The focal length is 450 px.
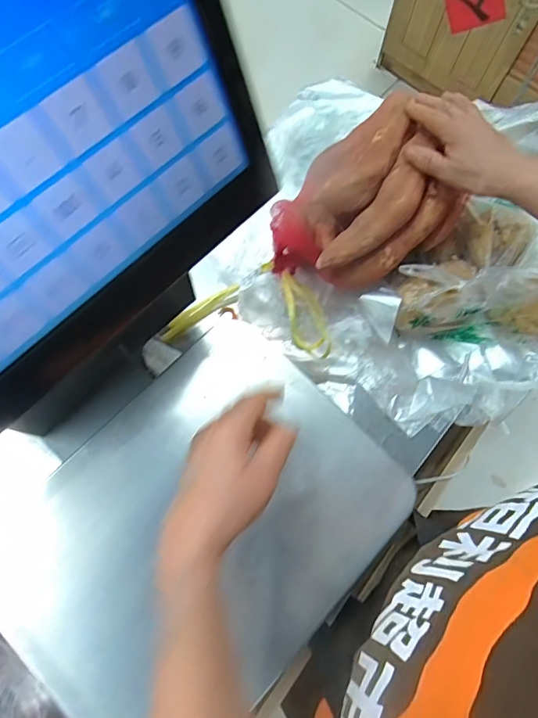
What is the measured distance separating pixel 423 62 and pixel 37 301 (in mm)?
2113

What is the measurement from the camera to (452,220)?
540 millimetres

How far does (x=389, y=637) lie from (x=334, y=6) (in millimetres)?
2439

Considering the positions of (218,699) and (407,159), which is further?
(407,159)

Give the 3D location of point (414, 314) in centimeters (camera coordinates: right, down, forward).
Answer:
(17.0, -5.3, 52.3)

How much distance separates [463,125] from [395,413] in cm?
33.4

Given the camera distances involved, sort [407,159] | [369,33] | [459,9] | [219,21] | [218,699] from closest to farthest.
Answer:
[219,21] < [218,699] < [407,159] < [459,9] < [369,33]

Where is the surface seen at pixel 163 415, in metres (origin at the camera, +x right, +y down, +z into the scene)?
(-0.115, 0.062, 0.488)

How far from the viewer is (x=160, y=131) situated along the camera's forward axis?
0.616ft

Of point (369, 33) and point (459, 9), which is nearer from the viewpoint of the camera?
point (459, 9)

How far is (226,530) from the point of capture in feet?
0.965

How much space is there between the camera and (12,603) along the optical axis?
42.9cm

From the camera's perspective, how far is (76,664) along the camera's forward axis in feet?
1.368

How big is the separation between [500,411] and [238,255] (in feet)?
1.321

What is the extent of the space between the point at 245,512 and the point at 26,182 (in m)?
0.228

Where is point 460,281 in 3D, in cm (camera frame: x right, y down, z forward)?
(22.8, -9.2, 52.8)

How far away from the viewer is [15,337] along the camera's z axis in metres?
0.190

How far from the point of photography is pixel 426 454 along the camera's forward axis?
1.837ft

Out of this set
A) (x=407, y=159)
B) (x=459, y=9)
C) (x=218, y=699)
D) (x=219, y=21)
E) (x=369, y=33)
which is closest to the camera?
(x=219, y=21)

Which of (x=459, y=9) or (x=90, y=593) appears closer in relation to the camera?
(x=90, y=593)

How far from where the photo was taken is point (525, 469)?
4.528 feet

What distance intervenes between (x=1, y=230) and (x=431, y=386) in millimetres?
510

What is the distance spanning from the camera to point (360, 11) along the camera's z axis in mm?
1946
